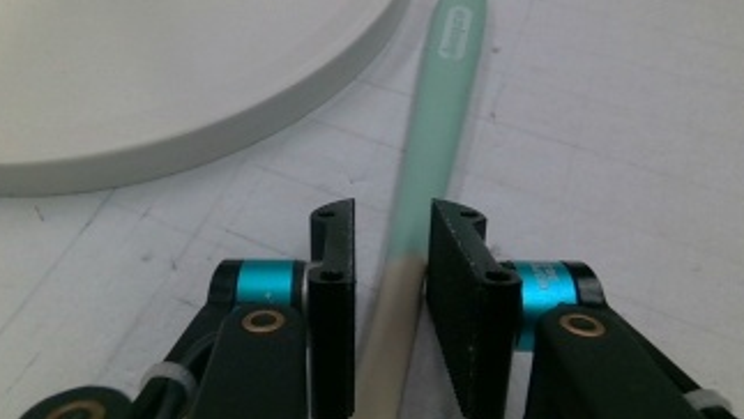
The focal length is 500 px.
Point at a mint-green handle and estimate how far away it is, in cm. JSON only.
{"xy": [452, 49], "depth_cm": 14.5}
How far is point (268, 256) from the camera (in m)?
0.116
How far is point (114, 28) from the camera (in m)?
0.140
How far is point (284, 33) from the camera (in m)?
0.139
